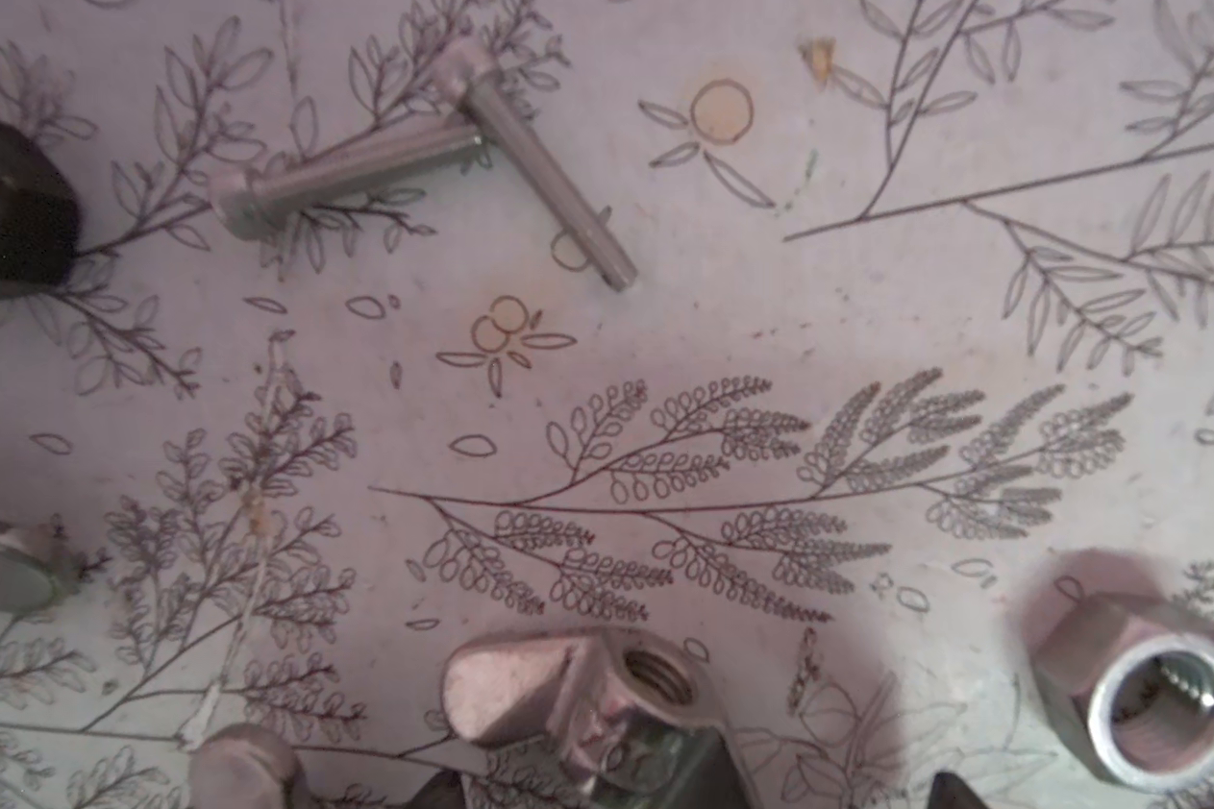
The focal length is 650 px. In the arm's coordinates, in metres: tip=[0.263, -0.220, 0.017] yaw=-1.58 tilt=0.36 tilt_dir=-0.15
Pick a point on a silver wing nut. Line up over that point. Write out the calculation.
Silver wing nut: at (600, 712)
Spot straight below the gripper: (705, 796)
Offset right in the image ≈ -0.014 m
Offset up in the image ≈ 0.015 m
Image right, in the arm's axes = (cos(yaw), sin(yaw)) = (cos(-1.58), sin(-1.58)) = (-0.009, -1.000)
Image up, in the arm's axes = (-sin(yaw), cos(yaw)) = (1.000, -0.009)
Move = offset right * image right + offset up * image up = -0.014 * (-0.009, -1.000) + 0.015 * (1.000, -0.009) = (0.015, 0.014) m
New position = tip + move = (0.263, -0.220) + (0.015, 0.014) = (0.278, -0.206) m
Distance to move = sqrt(0.015^2 + 0.014^2) = 0.021 m
Lined up already (within 0.02 m)? 0.021 >= 0.02, so no
